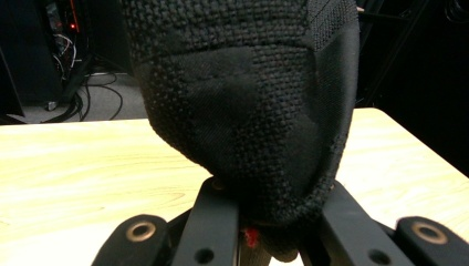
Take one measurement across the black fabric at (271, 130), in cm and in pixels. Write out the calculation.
Physical size: about 5.3 cm
Opposite edges: (155, 130), (347, 130)
Size in the image = 347 - 155 = 192 px
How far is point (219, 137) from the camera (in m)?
0.063
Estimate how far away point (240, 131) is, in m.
0.062
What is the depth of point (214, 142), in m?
0.064
